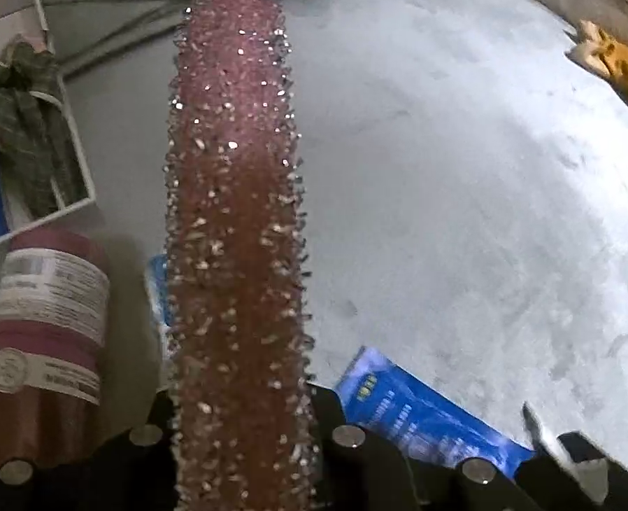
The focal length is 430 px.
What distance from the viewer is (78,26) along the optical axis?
25.8 cm

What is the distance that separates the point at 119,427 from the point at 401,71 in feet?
1.078

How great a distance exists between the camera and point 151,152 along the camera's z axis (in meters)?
0.253

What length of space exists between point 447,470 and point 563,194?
0.273 m

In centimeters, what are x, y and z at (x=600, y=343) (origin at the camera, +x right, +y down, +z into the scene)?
(17.9, 5.4, 21.8)

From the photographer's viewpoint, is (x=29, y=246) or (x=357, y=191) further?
(x=357, y=191)

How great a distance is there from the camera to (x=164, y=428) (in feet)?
0.266

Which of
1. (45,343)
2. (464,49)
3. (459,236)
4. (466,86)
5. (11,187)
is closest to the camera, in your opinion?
(45,343)

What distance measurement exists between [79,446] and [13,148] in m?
0.149

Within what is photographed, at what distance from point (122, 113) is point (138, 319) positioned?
6.35 inches

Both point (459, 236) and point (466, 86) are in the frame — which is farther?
point (466, 86)

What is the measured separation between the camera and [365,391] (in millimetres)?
190

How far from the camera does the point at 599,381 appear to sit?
205 millimetres

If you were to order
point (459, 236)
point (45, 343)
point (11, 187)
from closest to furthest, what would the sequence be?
point (45, 343) → point (11, 187) → point (459, 236)

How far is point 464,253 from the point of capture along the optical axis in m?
0.241

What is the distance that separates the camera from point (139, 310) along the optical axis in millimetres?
198

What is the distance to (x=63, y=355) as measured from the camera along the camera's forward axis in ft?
0.466

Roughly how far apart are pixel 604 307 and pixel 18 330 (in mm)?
319

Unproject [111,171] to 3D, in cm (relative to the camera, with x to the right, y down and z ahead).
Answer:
(-12.5, -5.3, 24.1)

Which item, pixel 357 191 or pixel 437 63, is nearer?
pixel 357 191

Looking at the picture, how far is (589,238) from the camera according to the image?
261mm

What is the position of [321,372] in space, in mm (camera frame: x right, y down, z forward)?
(4, 54, 195)

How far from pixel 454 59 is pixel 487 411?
31.2cm
